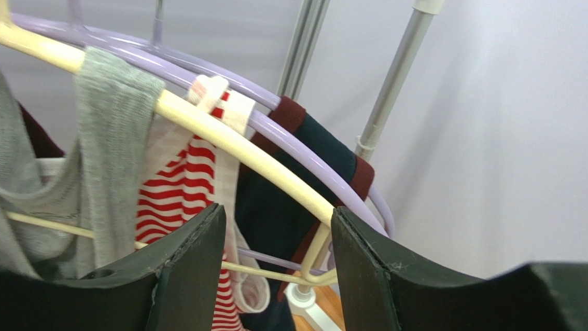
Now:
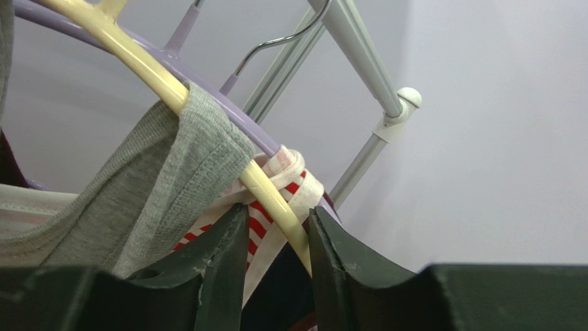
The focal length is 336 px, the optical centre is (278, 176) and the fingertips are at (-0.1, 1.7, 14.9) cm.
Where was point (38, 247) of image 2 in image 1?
[59, 197]
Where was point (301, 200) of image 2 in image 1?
[230, 123]
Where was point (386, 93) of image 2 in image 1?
out of view
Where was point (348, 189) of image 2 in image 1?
[400, 78]
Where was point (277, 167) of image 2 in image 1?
[195, 97]
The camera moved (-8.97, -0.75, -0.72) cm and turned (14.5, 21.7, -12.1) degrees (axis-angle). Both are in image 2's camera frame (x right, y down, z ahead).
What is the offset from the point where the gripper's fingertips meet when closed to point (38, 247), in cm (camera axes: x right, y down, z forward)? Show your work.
Same point in image 1: (59, 197)
Lens distortion: small
Without the rotation = (59, 197) rotated by (-14.5, -21.7, 12.1) degrees = (-225, 227)
Shift in x = -225 − 38 = -263 px
Pixels from centre = -225 − 278 = -503 px
Depth = (focal length × move right − pixels from centre × move ahead) / shift = (336 × (-8.97) − (-503) × (-0.72)) / (-263) = (-3013.92 − 362.16) / (-263) = -3376.08 / (-263) = 12.8 cm
Right of the camera ≈ -9.3 cm
Down from the camera ≈ 2.8 cm
From the fingertips = (right, down, depth) − fingertips = (-9.3, 2.8, 12.8) − (-0.1, 1.7, 14.9) = (-9.2, 1.1, -2.1) cm
If I closed now, would that point be between the fingertips? no
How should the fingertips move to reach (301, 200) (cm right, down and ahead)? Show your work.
Same point in image 1: (230, 123)
Lens distortion: small
Without the rotation = (230, 123) rotated by (-14.5, -21.7, 12.1) degrees = (92, 183)
Shift in x = 92 − 301 = -209 px
Pixels from centre = 92 − 278 = -186 px
Depth = (focal length × move right − pixels from centre × move ahead) / shift = (336 × (-8.97) − (-186) × (-0.72)) / (-209) = (-3013.92 − 133.92) / (-209) = -3147.84 / (-209) = 15.1 cm
Right of the camera = (x − centre x) × depth / focal length = (301 − 278) × 15.1 / 336 = 1.0 cm
Down from the camera = (y − centre y) × depth / focal length = (200 − 176) × 15.1 / 336 = 1.1 cm
From the fingertips = (right, down, depth) − fingertips = (1.0, 1.1, 15.1) − (-0.1, 1.7, 14.9) = (1.1, -0.6, 0.2) cm
If I closed now, would that point be between the fingertips? maybe
